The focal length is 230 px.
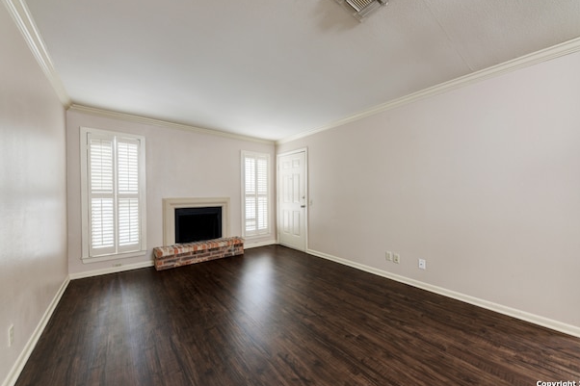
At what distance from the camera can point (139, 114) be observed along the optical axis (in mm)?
3771

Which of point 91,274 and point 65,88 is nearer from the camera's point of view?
point 65,88

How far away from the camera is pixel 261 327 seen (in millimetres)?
2144

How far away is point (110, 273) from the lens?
362cm

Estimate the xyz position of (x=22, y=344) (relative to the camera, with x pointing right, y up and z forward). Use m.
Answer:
(-1.96, -1.11, 1.72)

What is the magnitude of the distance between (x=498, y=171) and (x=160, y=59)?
3546 millimetres

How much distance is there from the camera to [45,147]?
2316 mm

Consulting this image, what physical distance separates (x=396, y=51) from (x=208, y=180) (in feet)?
12.4

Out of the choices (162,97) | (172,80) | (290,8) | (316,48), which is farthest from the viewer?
(162,97)

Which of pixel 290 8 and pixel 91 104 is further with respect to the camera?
pixel 91 104

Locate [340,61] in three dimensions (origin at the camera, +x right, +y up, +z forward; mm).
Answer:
(498, 1293, 2271)

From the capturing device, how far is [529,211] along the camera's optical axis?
220 cm

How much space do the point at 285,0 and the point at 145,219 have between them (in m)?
3.79

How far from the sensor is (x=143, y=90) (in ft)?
9.55

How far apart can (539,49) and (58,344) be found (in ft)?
16.1

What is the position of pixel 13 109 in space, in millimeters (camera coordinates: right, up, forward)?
(-1921, 581, 1630)

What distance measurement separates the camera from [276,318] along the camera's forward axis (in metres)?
2.30

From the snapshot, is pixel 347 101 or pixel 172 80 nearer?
pixel 172 80

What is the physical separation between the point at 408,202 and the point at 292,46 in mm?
2362

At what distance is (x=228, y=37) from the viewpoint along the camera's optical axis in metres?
1.92

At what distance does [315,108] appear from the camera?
3493mm

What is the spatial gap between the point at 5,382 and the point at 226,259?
2998 millimetres

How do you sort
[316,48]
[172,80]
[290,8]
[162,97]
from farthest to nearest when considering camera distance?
[162,97] > [172,80] > [316,48] > [290,8]
